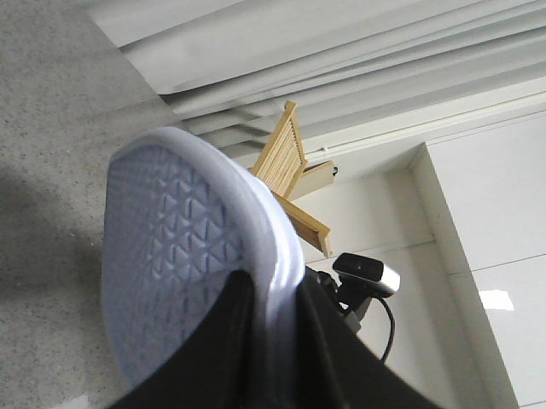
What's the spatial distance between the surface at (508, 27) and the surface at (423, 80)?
~22.3 centimeters
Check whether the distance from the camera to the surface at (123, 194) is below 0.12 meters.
No
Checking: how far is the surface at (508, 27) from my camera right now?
~95.8 centimeters
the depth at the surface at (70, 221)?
~45.0 centimeters
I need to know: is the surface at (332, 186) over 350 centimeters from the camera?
No
